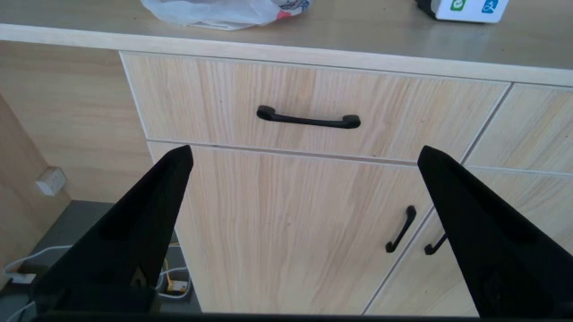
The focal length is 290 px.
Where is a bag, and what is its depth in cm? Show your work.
Position in the image: (227, 14)
Endpoints: (154, 15), (295, 15)
Size in the image = 295 - 154 = 141 px
Real size ≈ 16.5 cm
Depth = focal length × real size / size in the image = 290 × 16.5 / 141 = 33.9 cm
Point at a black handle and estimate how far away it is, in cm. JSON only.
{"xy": [267, 114], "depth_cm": 35.9}
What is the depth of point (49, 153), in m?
1.081
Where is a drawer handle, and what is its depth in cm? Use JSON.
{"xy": [431, 249], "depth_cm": 55.4}
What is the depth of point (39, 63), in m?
0.820
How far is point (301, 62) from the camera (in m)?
0.321
